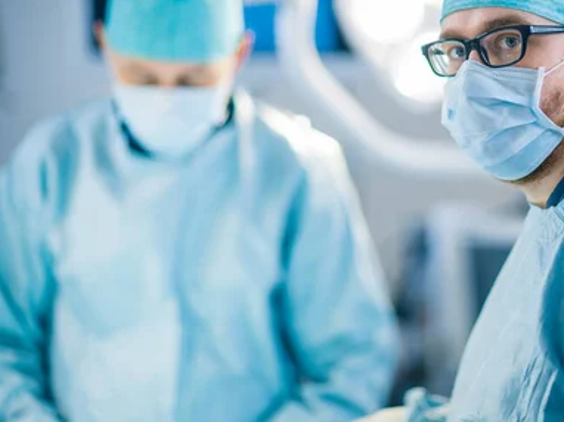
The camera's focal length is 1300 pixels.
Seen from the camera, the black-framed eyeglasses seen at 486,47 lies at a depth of 1.34 metres.
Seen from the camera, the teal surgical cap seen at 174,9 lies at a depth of 1.70 metres.
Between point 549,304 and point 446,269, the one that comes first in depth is point 549,304.
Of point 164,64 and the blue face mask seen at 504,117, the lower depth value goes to the blue face mask seen at 504,117.
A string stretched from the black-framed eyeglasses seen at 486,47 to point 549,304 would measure 0.27 metres.
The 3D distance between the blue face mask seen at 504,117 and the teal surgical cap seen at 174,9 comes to 0.56 metres.
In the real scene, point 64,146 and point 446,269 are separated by 0.85 metres, point to point.
